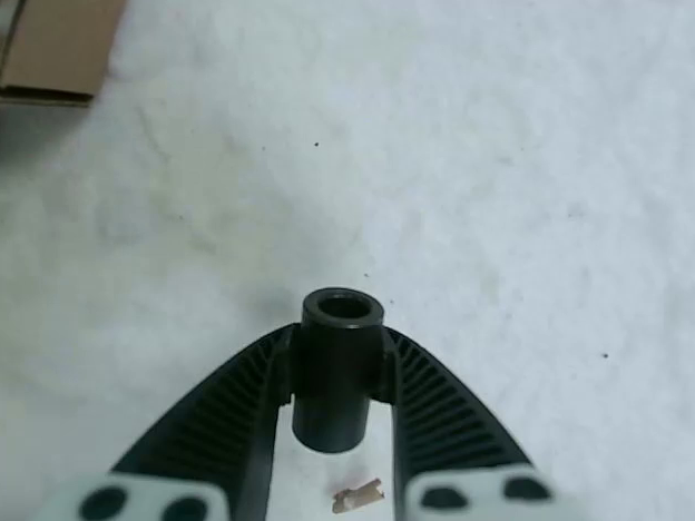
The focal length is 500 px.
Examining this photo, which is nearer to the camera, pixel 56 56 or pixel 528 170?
pixel 56 56

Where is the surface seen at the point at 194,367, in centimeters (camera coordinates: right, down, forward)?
(-4.6, 3.2, 15.1)

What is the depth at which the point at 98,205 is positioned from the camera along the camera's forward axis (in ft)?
0.450

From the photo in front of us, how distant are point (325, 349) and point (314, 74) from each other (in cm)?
6.7

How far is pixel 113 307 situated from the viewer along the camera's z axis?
0.480 ft

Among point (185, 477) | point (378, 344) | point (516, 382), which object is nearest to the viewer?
point (185, 477)

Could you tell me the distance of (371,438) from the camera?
0.510 ft

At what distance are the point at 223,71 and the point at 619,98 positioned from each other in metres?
0.098

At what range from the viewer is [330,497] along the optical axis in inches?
6.39

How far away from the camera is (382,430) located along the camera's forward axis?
0.154 m

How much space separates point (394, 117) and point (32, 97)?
79 millimetres

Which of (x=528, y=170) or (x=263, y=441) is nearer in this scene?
(x=263, y=441)

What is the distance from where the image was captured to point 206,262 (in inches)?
5.53

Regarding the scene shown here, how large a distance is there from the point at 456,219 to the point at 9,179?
0.120m

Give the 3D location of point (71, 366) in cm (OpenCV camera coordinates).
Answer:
(-8.3, 3.2, 15.3)

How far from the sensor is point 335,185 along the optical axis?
132mm

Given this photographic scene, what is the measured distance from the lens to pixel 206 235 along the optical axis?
13.8 cm

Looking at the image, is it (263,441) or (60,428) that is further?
(60,428)

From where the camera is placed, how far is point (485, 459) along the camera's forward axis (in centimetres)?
8.4

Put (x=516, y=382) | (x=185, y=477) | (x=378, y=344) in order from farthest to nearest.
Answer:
(x=516, y=382) → (x=378, y=344) → (x=185, y=477)

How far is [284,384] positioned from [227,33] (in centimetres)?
8.5

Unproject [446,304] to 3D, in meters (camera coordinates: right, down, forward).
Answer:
(0.028, 0.012, 0.140)

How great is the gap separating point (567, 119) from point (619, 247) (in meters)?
0.037
